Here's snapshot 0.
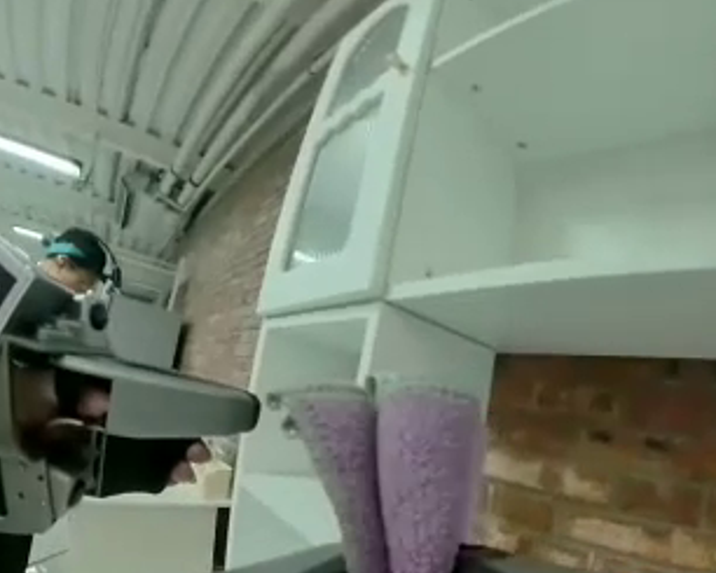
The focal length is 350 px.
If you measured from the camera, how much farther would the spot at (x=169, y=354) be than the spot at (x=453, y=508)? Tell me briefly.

Approximately 223.6 centimetres.

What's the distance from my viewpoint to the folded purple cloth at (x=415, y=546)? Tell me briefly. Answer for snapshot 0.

I'd say 7.1 centimetres.

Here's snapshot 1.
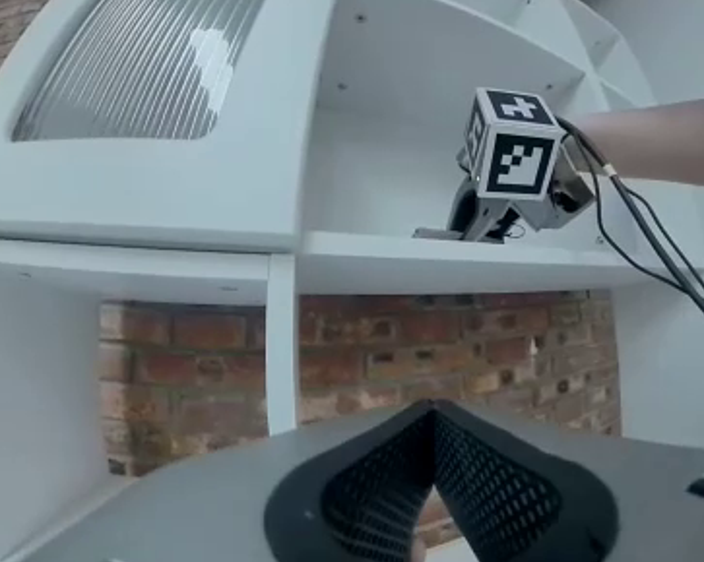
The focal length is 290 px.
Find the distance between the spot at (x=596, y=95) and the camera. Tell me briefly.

Roughly 29.0 centimetres from the viewpoint.

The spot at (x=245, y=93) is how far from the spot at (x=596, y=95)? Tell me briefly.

About 47.9 centimetres, straight-line.

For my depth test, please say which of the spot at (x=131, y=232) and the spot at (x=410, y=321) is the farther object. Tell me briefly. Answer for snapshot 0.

The spot at (x=131, y=232), by depth.

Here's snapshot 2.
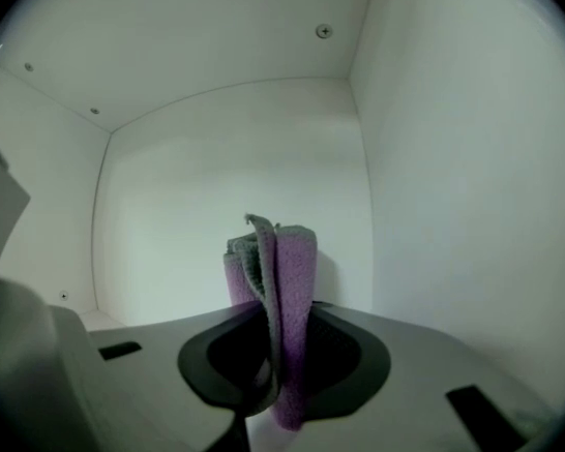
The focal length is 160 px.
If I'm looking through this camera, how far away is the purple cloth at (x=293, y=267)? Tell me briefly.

9.4 centimetres.

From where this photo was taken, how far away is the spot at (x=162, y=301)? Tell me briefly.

Somewhere near 14.5 centimetres.

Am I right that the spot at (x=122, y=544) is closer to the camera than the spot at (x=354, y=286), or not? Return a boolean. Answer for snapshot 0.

false

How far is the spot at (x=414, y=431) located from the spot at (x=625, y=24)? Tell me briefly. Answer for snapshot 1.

My estimate is 146.8 centimetres.

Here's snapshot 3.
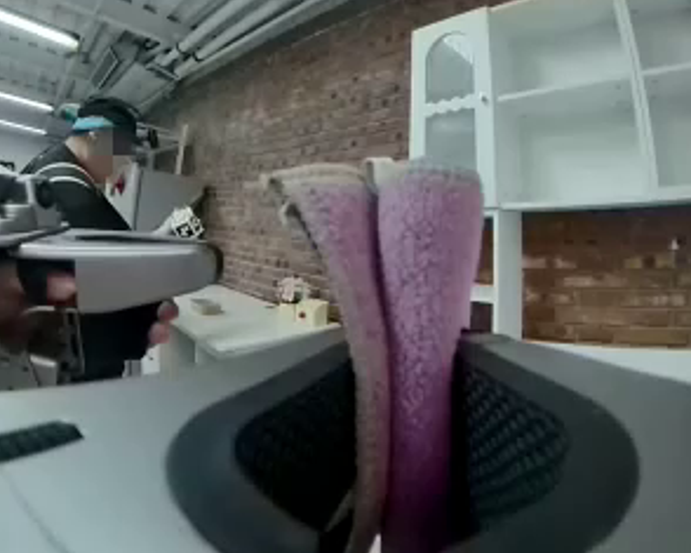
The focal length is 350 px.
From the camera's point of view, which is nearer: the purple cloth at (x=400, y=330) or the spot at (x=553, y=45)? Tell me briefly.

The purple cloth at (x=400, y=330) is closer.

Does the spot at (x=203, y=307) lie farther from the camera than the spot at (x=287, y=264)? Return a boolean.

false

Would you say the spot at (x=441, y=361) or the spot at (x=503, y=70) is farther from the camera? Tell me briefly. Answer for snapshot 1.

The farther one is the spot at (x=441, y=361).

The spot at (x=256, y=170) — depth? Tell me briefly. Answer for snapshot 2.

14.0 centimetres.

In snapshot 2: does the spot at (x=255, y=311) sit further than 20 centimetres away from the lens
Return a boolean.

false

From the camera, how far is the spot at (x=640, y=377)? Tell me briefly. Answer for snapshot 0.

Its depth is about 37.4 centimetres.

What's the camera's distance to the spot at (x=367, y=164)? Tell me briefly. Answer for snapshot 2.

Close to 13.0 centimetres.

